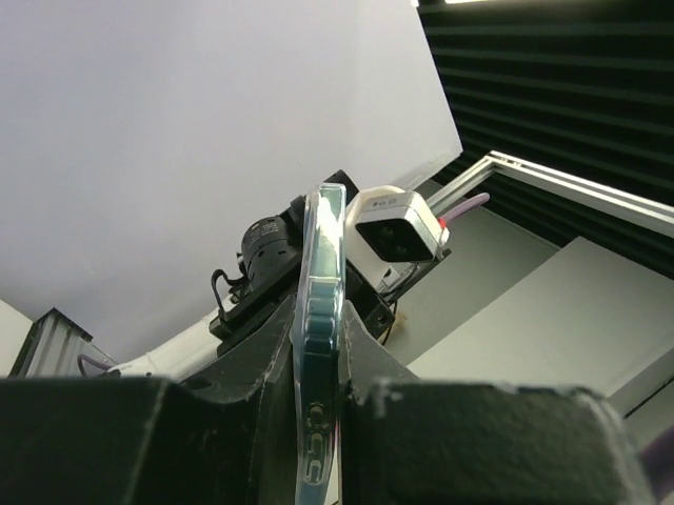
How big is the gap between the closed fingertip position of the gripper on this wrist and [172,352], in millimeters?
467

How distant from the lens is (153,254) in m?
0.803

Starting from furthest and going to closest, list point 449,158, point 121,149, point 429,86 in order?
point 449,158
point 429,86
point 121,149

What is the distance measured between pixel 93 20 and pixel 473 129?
325.8cm

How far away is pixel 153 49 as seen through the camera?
26.34 inches

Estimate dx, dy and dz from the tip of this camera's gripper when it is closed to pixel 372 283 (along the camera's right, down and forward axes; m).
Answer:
(0.030, 0.001, 0.132)

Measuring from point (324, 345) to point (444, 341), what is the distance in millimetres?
2886

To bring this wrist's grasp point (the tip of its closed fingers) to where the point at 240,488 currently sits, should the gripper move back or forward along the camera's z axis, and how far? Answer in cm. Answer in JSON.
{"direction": "back", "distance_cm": 8.6}

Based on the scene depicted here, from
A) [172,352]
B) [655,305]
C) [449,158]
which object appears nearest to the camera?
[172,352]

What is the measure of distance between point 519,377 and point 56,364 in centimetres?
241.4

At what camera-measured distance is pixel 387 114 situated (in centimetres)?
91.3

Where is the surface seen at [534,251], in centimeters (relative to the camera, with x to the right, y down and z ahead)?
(155.6, -4.1, 321.0)

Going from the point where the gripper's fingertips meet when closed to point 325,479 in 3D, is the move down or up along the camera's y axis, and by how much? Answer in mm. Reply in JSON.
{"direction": "down", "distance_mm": 39}

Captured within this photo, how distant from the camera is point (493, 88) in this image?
9.551ft

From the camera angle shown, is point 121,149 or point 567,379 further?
point 567,379

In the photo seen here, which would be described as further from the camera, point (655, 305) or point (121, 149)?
point (655, 305)

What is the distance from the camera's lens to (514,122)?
9.509 ft

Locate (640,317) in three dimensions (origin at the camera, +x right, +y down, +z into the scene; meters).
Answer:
(1.791, 0.351, 2.395)

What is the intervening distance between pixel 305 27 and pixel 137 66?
1.008 ft

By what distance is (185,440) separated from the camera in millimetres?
44

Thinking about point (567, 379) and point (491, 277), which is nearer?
point (567, 379)

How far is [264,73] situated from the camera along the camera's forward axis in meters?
0.763

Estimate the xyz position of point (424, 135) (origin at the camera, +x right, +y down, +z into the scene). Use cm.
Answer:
(21.4, -29.0, 98.1)

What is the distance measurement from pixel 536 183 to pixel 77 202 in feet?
2.833

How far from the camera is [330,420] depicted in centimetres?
9.9

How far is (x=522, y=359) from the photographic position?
2.514 metres

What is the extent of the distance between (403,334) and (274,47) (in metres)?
2.679
